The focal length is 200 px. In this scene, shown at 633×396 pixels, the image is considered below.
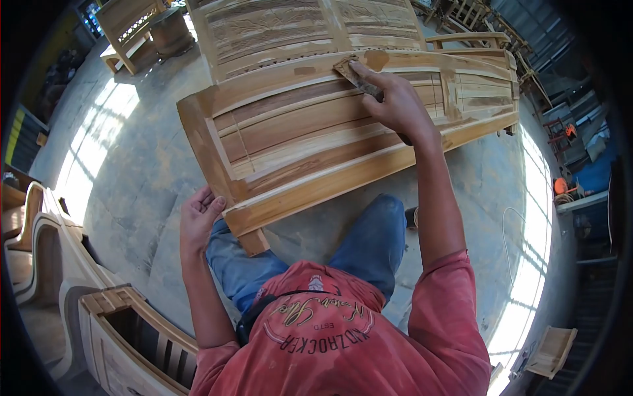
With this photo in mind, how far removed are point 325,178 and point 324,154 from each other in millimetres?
43

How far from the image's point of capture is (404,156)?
0.381 meters

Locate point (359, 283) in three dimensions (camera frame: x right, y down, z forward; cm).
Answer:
(11.7, 19.6, 49.4)

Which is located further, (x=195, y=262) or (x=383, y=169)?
(x=383, y=169)

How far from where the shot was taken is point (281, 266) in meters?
0.571

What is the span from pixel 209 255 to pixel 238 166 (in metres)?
0.351

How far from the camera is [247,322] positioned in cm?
40.7

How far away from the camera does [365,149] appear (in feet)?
1.230

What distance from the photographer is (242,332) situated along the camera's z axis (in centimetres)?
42.1

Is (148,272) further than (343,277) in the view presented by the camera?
Yes

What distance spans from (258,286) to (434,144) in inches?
19.90

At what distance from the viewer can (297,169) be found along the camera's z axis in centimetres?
34.1

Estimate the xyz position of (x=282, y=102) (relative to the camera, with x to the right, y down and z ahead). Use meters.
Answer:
(-0.050, -0.163, 0.284)

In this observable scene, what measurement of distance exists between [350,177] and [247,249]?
241 millimetres

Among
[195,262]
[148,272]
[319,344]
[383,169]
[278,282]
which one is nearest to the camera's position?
[319,344]

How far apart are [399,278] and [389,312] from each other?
178 mm

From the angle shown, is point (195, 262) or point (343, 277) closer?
point (195, 262)

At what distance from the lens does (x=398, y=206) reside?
0.565 meters

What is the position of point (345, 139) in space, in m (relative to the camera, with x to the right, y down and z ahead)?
(0.055, -0.121, 0.345)

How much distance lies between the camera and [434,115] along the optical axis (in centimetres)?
39.1

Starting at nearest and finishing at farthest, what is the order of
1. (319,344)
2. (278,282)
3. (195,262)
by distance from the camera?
(319,344)
(195,262)
(278,282)

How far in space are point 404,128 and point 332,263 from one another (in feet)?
1.380

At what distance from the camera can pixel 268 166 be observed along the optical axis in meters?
0.324
